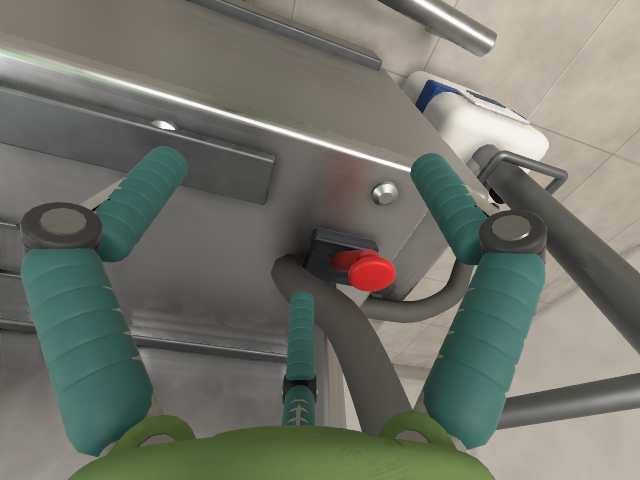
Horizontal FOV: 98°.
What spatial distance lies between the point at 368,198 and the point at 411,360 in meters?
2.728

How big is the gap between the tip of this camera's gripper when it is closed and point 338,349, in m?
0.140

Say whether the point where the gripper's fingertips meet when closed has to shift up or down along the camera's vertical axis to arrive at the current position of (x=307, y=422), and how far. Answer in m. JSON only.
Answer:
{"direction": "down", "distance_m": 0.079}

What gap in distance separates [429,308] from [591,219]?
5.363 ft

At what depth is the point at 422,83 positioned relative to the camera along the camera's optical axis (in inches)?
35.32

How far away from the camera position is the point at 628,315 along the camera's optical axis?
37.3 centimetres

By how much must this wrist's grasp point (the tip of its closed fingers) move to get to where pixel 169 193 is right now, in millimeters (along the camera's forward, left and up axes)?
(-35, 42, 7)

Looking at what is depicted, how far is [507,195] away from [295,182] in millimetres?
524

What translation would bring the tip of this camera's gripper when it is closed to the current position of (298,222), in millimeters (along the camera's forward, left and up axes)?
(227, 19, 14)

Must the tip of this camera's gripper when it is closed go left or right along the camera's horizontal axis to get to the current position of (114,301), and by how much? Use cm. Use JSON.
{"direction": "left", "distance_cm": 3.7}

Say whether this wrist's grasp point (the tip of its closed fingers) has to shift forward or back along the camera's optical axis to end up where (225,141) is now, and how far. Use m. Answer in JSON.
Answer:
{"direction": "forward", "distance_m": 0.155}

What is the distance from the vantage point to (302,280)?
28.8 centimetres

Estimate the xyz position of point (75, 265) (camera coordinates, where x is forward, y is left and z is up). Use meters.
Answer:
(0.060, 0.053, -0.006)

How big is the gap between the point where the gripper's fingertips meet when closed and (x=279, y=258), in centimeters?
24.5

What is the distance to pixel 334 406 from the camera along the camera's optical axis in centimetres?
27.9

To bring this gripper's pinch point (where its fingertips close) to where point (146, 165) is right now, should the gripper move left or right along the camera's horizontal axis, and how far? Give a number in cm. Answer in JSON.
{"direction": "left", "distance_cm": 4.8}

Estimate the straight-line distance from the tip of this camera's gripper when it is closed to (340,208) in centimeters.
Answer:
21.8

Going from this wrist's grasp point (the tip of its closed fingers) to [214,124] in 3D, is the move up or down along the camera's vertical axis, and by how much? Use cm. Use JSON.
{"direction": "up", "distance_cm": 10.4}

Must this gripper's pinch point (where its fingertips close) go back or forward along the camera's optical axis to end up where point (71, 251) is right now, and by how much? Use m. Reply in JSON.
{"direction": "back", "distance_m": 0.068}

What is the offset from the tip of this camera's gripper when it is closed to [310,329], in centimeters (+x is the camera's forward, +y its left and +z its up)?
(1.9, -0.3, -5.6)
